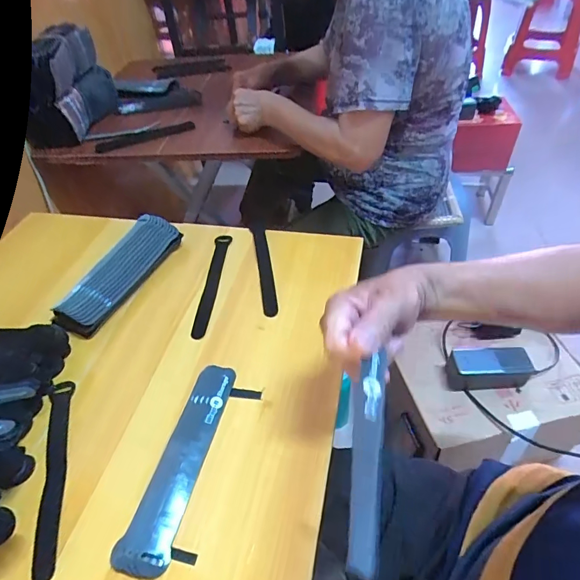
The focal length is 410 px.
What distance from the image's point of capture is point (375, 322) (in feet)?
1.04

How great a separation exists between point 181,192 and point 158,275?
42.8 centimetres

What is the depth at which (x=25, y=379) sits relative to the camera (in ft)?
1.39

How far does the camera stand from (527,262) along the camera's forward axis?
0.39 meters

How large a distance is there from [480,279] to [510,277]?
29 mm

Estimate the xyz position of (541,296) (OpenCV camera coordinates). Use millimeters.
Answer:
(233, 6, 381)

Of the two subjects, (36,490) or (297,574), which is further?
(36,490)

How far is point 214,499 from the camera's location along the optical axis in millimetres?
379

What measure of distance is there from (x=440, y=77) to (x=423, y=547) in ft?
2.22

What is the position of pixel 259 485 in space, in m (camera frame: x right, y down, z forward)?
(-0.029, 0.185, 0.390)

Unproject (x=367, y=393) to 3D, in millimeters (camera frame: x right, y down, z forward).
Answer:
(54, 71, 284)

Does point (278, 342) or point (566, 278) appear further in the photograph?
point (278, 342)

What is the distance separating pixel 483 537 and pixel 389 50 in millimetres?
619

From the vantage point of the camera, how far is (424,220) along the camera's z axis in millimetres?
875

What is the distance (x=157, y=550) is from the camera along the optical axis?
1.138ft

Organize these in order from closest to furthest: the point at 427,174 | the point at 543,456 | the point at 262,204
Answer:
the point at 543,456
the point at 427,174
the point at 262,204

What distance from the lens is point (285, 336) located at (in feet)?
1.64

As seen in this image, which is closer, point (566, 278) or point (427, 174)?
point (566, 278)

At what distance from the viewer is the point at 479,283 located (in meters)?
0.38

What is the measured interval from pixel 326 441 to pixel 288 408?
52mm

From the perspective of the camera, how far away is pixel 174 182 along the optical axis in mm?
938

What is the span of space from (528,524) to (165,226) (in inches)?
21.61

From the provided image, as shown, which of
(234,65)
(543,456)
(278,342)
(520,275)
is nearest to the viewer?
(520,275)
